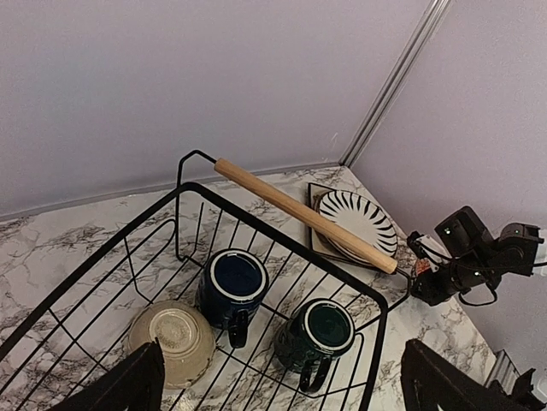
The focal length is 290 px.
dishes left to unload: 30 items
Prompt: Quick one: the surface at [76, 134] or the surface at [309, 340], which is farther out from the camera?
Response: The surface at [76, 134] is the more distant one.

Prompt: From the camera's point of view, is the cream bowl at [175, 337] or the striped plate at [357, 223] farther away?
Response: That would be the striped plate.

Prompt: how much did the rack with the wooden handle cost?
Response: Can't tell what the rack cost from a photo.

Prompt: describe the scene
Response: A black wire rack with a wooden handle sits on a marble-patterned surface, with two dark mugs and a bowl upside down in it. Behind it is a striped plate on a dark square piece, and a black robotic arm or gripper reaches in from the right. Plain greyish-purple walls surround the surface.

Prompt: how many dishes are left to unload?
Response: There are 30 items left to unload.

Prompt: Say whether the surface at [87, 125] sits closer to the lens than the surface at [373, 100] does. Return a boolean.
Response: True

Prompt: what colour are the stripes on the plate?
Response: Black or very dark

